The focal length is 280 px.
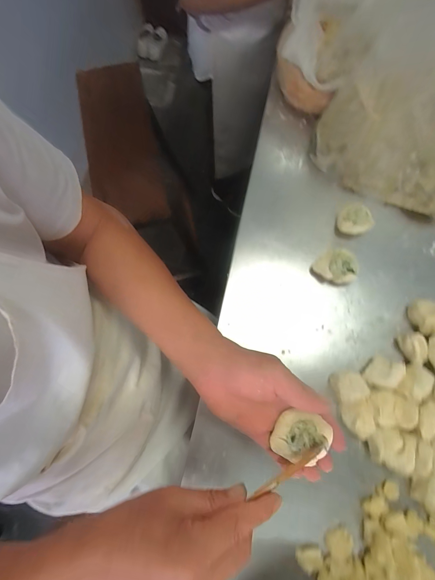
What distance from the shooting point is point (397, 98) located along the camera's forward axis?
333mm

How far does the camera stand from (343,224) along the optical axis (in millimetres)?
431

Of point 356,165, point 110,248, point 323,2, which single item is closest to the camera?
point 110,248

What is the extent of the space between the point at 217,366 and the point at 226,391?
2.8cm

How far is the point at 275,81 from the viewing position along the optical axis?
1.672 feet

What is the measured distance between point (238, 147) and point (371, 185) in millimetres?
705

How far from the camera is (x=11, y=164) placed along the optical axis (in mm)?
215

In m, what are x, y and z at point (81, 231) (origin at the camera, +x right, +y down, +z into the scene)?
(-0.158, -0.068, 0.324)

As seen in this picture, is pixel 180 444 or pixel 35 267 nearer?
pixel 35 267

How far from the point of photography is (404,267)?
0.423 m

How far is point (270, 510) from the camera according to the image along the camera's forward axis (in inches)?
9.72

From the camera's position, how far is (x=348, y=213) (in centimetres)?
42.7

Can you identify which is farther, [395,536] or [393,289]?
[393,289]

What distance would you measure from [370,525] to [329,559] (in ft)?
0.205

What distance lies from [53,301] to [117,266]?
0.091 m

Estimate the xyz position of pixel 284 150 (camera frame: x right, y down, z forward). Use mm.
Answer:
(123, -252, 499)

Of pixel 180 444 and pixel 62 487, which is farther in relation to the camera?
pixel 180 444

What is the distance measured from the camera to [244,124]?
0.930 metres

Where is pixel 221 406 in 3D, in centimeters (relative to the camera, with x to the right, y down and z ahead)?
(0.4, 11.7, 27.8)

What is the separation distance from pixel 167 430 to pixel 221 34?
910 mm

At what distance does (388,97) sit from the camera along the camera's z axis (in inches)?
13.45

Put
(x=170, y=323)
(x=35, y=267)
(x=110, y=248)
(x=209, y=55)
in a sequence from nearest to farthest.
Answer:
1. (x=35, y=267)
2. (x=170, y=323)
3. (x=110, y=248)
4. (x=209, y=55)

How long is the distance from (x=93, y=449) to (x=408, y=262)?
1.774 ft
